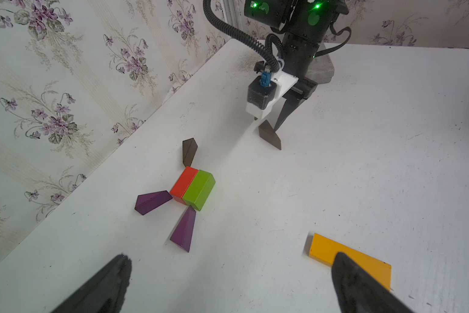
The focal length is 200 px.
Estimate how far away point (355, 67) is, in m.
0.514
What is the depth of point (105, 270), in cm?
8.2
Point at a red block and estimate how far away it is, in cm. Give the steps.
Position in the image: (178, 190)
Opposite edges: (176, 200), (189, 166)
Span in pixels = √((189 - 176)² + (200 - 166)²) = 36 px
Real span ≈ 6.3 cm
Distance = focal length × real span / span in pixels = 200 × 6.3 / 36 = 35.0 cm
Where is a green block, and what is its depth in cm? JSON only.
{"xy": [196, 194], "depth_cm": 35.6}
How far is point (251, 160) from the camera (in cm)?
41.1
